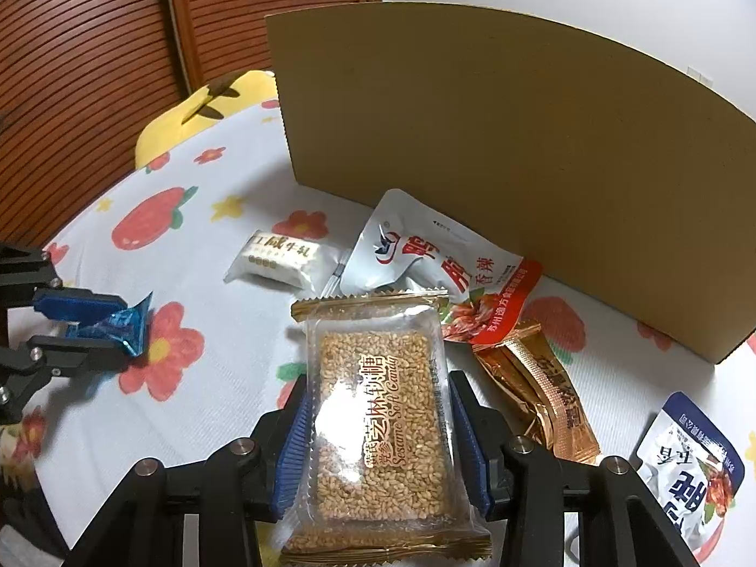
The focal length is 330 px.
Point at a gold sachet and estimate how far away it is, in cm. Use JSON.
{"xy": [536, 390], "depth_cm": 10.9}
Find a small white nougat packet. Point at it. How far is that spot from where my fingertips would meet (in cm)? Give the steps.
Where the fingertips would meet: at (382, 390), depth ≈ 12.9 cm
Small white nougat packet: at (281, 258), depth ≈ 15.4 cm
Ahead = object depth − fingertip depth = 15.4 − 12.9 = 2.5 cm
Right of the fingertips ≈ -4.8 cm
Down from the fingertips ≈ -5.5 cm
Distance = √(ahead² + right² + down²) = √(2.5² + (-4.8)² + (-5.5)²) = 7.7 cm
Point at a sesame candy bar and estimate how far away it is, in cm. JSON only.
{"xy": [384, 417], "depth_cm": 10.1}
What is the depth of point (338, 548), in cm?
7.7
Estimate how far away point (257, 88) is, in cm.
55.0
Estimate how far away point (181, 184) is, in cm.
24.3
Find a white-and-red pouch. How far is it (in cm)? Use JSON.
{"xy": [433, 269], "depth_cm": 14.6}
